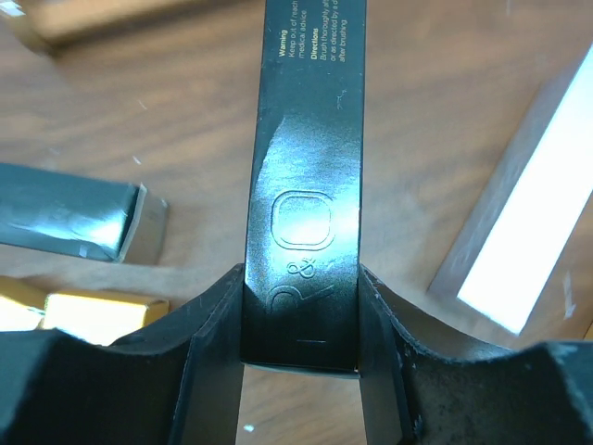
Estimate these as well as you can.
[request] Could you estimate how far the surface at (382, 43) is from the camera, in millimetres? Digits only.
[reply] 249
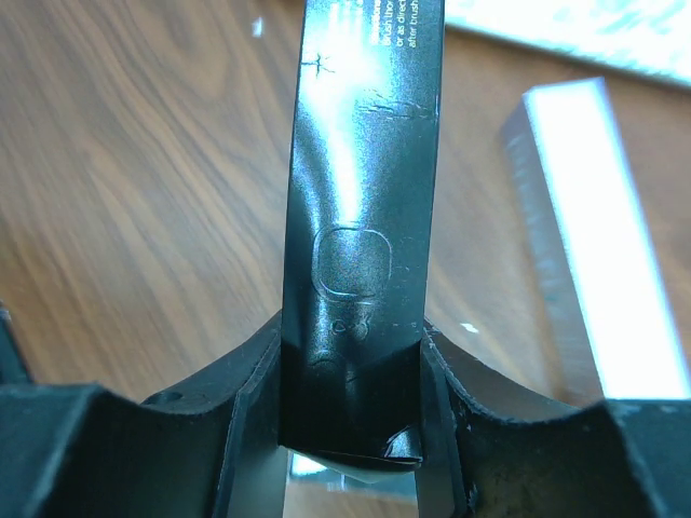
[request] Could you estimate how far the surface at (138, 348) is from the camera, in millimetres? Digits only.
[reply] 238
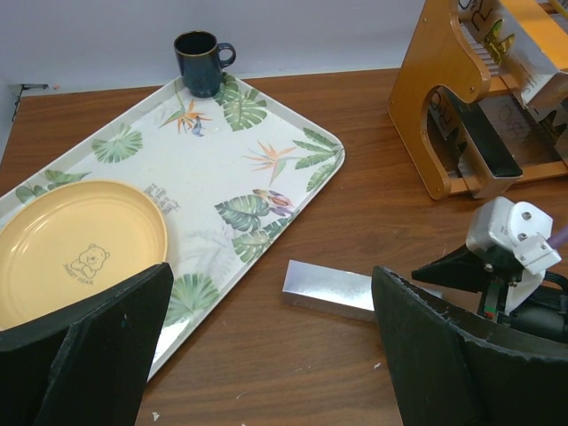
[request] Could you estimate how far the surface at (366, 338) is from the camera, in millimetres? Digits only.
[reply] 384
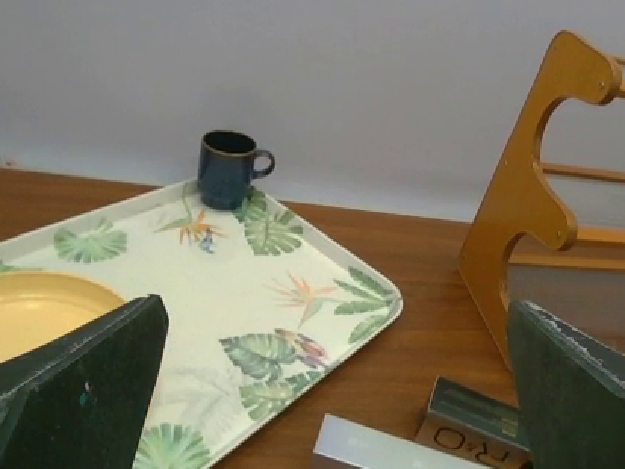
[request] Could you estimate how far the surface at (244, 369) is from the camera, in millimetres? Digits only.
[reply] 531
